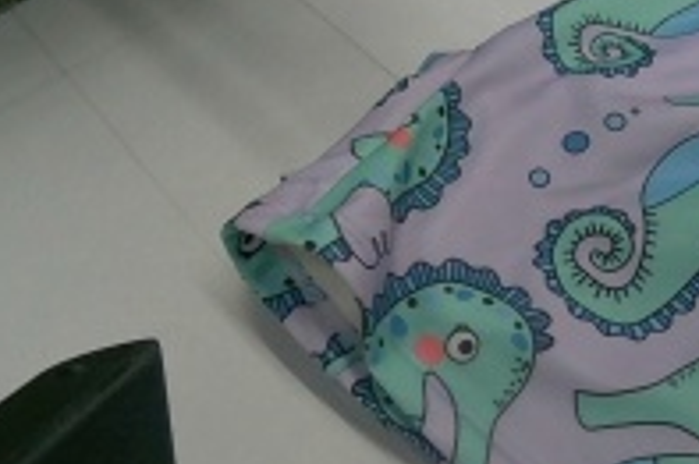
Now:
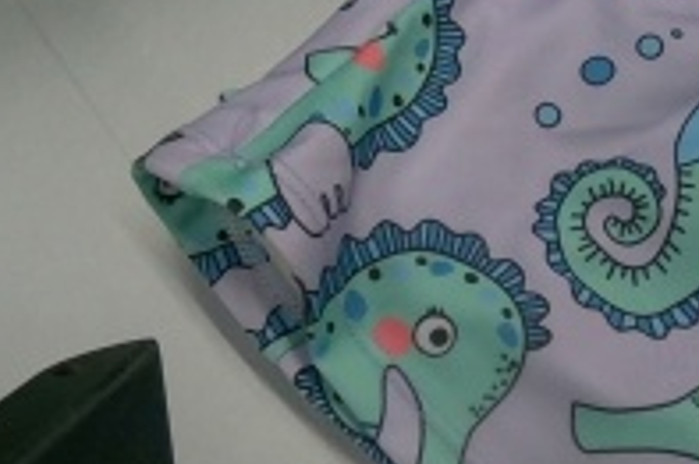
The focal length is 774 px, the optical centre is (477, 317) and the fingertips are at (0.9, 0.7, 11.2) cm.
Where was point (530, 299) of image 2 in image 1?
[535, 315]
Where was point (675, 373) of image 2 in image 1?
[654, 364]
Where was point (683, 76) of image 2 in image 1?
[642, 142]
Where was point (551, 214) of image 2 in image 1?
[548, 251]
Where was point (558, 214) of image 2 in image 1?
[553, 251]
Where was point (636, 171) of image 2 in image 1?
[612, 215]
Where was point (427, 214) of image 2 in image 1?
[451, 254]
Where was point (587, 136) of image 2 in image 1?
[571, 191]
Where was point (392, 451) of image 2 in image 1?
[433, 439]
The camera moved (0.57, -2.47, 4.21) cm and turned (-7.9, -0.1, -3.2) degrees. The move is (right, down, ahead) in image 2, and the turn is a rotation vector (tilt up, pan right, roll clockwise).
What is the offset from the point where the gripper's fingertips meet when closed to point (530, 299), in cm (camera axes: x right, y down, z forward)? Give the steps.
Match in image 1: (535, 315)
Lens distortion: small
Without the rotation = (535, 315) rotated by (7.9, 0.1, 3.2) degrees = (540, 211)
Parallax in y = 211 − 299 = -88 px
Pixels from centre = 211 − 317 = -106 px
Depth = (focal length × move down − pixels from centre × move ahead) / parallax = (774 × (-2.47) − (-106) × 4.21) / (-88) = (-1911.78 − (-446.26)) / (-88) = -1465.52 / (-88) = 16.7 cm
Right of the camera = (x − centre x) × depth / focal length = (530 − 477) × 16.7 / 774 = 1.1 cm
Down from the camera = (y − centre y) × depth / focal length = (299 − 317) × 16.7 / 774 = -0.4 cm
From the fingertips = (right, down, depth) − fingertips = (1.1, -0.4, 16.7) − (0.9, 0.7, 11.2) = (0.2, -1.1, 5.5) cm
Between the fingers? no
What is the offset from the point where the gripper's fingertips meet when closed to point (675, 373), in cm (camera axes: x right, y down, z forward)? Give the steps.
Match in image 1: (654, 364)
Lens distortion: small
Without the rotation = (654, 364) rotated by (7.9, 0.1, 3.2) degrees = (656, 267)
Parallax in y = 267 − 373 = -106 px
Pixels from centre = 267 − 317 = -50 px
Depth = (focal length × move down − pixels from centre × move ahead) / parallax = (774 × (-2.47) − (-50) × 4.21) / (-106) = (-1911.78 − (-210.5)) / (-106) = -1701.28 / (-106) = 16.0 cm
Right of the camera = (x − centre x) × depth / focal length = (675 − 477) × 16.0 / 774 = 4.1 cm
Down from the camera = (y − centre y) × depth / focal length = (373 − 317) × 16.0 / 774 = 1.2 cm
From the fingertips = (right, down, depth) − fingertips = (4.1, 1.2, 16.0) − (0.9, 0.7, 11.2) = (3.2, 0.5, 4.8) cm
Between the fingers? no
